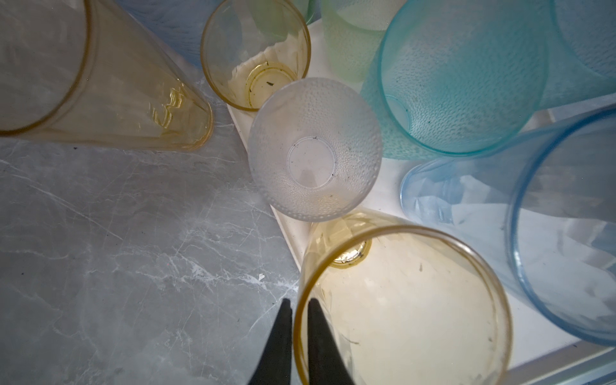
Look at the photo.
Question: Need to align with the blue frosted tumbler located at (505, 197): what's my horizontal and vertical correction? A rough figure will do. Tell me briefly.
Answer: Move the gripper 8 centimeters right and 5 centimeters up.

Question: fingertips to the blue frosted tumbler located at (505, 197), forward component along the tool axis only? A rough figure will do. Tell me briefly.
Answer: About 1 centimeter.

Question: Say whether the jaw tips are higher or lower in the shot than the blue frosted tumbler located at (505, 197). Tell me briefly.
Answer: In the shot, the jaw tips appear lower than the blue frosted tumbler located at (505, 197).

